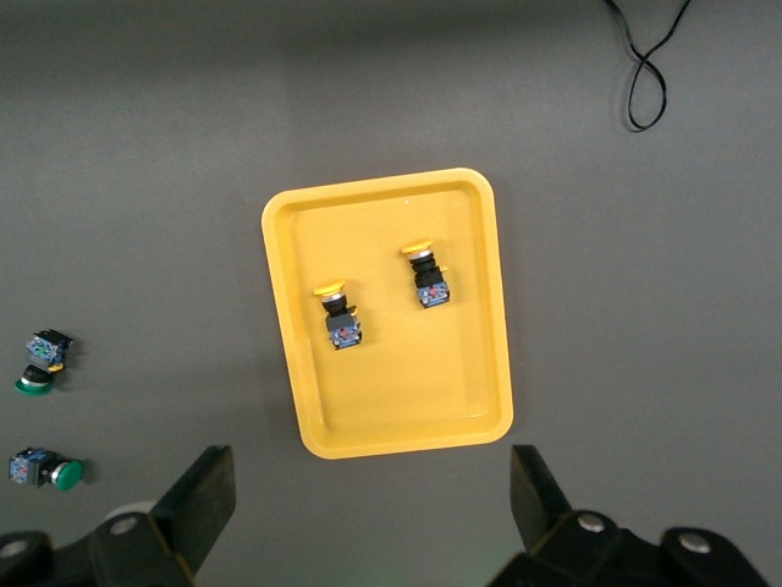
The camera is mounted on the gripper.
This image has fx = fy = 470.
Width-wise, the yellow tray at pixel (424, 382) comes in at 10.4 in.
